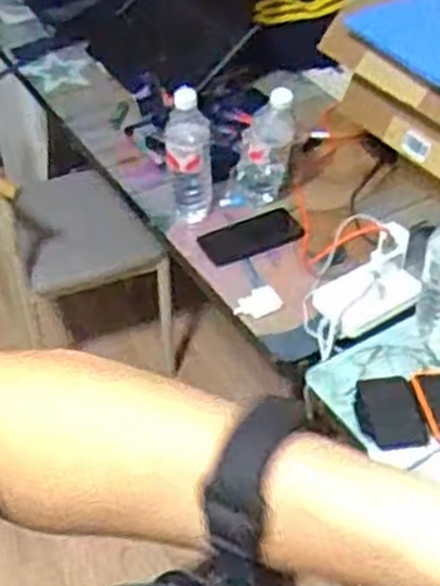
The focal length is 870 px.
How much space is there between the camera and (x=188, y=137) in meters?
1.307

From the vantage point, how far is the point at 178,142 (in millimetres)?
1317

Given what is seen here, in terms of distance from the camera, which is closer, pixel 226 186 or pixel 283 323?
pixel 283 323

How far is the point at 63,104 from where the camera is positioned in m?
1.607

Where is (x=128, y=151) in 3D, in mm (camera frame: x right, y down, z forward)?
(-162, -251, 1531)

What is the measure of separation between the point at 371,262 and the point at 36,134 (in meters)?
0.964

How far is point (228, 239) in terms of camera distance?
1.379 m

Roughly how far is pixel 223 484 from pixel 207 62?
137.6 centimetres

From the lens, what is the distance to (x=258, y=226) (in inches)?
53.96

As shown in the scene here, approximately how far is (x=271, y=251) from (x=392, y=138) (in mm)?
249

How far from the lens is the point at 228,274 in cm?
129.3

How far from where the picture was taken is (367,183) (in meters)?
1.455

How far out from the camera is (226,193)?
4.599ft

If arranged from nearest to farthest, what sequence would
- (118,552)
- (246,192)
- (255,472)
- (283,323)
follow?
(255,472) < (283,323) < (246,192) < (118,552)

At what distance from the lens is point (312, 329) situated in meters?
1.212

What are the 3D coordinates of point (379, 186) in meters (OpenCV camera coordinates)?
(0.264, -0.178, 1.450)

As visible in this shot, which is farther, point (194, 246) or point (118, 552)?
point (118, 552)

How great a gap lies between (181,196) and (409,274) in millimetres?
377

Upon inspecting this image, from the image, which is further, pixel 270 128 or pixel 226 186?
pixel 226 186

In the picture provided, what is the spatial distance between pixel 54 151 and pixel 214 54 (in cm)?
50.8

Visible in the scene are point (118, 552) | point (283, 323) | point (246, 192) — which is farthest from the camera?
point (118, 552)

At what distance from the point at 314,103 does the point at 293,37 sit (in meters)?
0.133

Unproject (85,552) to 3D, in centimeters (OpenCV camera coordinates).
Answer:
(-26.5, 51.0, 174.1)
